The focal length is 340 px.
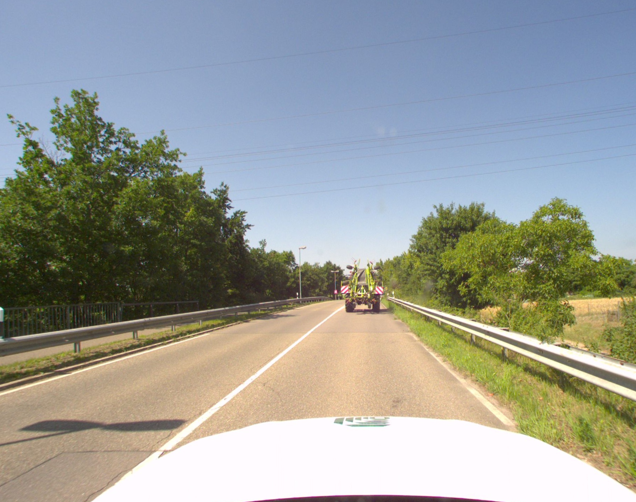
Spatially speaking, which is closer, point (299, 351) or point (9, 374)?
point (9, 374)

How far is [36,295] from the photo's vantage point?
1453cm

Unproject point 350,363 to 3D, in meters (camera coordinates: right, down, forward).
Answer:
(0.70, 2.29, 6.83)

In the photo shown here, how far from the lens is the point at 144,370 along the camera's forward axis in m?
6.92

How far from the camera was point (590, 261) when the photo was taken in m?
11.6

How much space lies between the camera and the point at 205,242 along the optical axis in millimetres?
25190

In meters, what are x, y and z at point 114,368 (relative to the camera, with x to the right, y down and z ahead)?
(-4.04, 2.37, 7.22)

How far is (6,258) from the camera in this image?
12974mm

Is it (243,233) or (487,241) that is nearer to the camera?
(487,241)

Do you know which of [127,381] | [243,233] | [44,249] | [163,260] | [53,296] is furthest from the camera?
[243,233]

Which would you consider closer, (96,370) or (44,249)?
(96,370)

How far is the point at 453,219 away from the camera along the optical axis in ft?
65.3

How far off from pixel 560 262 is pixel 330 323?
9550mm

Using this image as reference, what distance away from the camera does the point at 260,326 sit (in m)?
14.8

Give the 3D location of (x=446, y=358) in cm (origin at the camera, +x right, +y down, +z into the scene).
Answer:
(264, 215, 655)

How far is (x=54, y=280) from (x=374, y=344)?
13.5 metres

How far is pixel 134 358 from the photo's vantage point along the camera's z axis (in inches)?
326

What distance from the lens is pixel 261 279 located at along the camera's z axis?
40050 mm

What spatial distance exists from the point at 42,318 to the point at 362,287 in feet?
50.2

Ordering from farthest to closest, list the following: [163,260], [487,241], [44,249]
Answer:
[163,260] → [44,249] → [487,241]

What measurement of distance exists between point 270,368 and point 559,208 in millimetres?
13399

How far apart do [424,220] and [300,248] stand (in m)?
19.1

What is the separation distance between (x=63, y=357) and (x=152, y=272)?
13.3m
